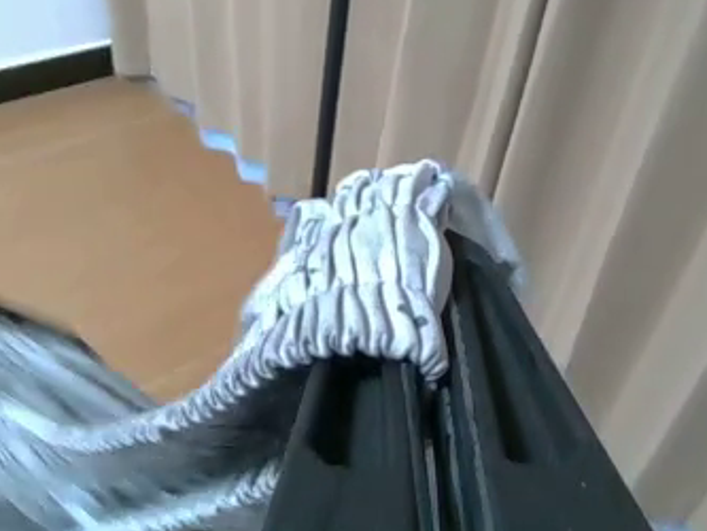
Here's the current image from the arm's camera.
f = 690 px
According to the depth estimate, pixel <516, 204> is 3 ft from the camera.
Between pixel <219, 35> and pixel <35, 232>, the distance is 2 ft.
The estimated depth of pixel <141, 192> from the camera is 5 ft.
